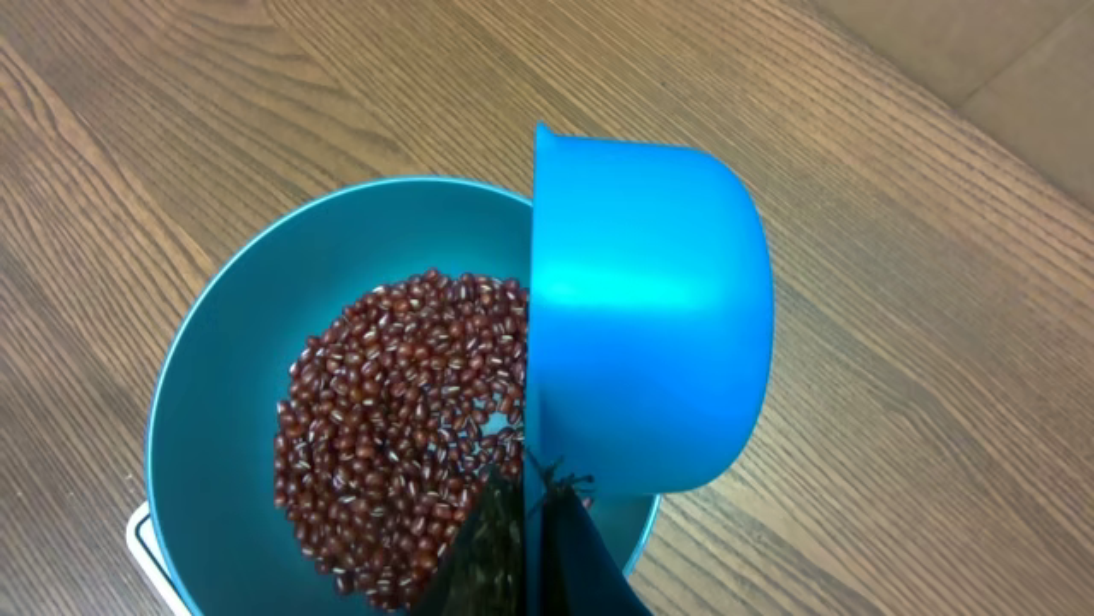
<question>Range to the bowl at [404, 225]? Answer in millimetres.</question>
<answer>Roughly 221mm from the viewpoint.</answer>
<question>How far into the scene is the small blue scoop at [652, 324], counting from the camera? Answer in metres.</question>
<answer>About 0.097m from the camera.</answer>
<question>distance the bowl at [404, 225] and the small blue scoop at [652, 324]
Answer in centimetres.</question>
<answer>Roughly 14.8cm.</answer>
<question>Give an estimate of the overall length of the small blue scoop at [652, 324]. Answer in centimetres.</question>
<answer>I'd put the small blue scoop at [652, 324] at 7.2cm.</answer>
